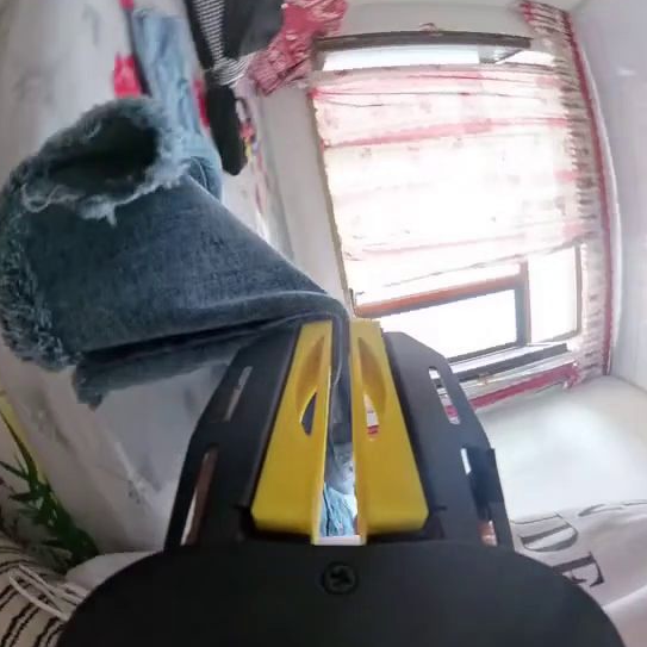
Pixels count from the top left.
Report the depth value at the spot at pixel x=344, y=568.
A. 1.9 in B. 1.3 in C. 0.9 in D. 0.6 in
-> A
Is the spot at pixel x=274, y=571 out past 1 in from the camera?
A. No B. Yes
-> B
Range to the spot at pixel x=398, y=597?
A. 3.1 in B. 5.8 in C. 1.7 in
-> C
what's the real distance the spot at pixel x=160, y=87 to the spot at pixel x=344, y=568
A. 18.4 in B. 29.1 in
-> B
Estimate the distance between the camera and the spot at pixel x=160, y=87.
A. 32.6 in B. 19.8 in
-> B
